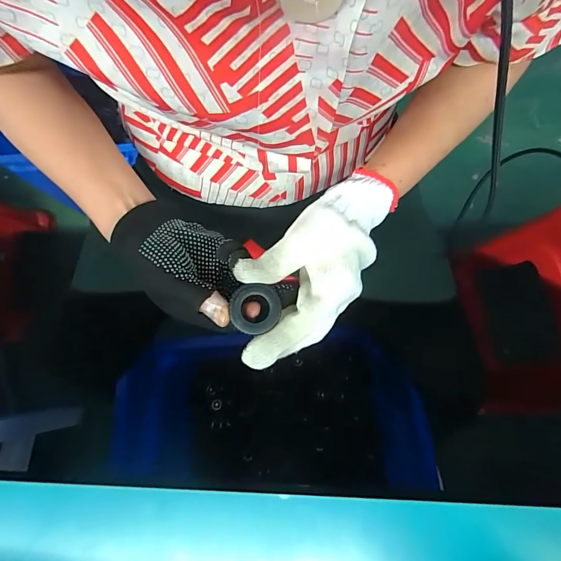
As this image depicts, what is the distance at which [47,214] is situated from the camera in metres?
1.071

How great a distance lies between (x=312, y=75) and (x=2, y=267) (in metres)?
1.069

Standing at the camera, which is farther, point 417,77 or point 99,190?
point 99,190

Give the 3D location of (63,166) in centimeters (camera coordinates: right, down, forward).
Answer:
(-18.0, -9.6, 28.6)

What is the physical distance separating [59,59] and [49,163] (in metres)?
0.118

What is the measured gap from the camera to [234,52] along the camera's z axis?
7.80 inches

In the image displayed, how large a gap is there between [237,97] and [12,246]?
1041mm

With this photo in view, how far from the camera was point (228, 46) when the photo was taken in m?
0.196

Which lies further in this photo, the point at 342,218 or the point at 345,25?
the point at 342,218

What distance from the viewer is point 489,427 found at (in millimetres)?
585

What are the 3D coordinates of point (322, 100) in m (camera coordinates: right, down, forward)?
(0.027, -0.115, 0.211)

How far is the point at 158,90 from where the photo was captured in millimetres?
205

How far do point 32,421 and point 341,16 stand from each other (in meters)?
0.978

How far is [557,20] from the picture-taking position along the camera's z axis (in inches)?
9.51

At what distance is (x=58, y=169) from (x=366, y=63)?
25.7cm

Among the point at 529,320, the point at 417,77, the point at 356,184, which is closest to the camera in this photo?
the point at 417,77

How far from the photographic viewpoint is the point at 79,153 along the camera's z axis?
0.286m

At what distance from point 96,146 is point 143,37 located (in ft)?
0.447

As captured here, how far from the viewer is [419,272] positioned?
2.313 ft

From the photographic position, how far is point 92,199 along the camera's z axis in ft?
0.955

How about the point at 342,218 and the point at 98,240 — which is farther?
the point at 98,240

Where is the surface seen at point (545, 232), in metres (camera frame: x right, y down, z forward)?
(0.411, -0.077, 0.526)

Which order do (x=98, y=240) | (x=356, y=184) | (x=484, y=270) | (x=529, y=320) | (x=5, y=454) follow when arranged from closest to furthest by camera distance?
(x=356, y=184)
(x=98, y=240)
(x=529, y=320)
(x=484, y=270)
(x=5, y=454)
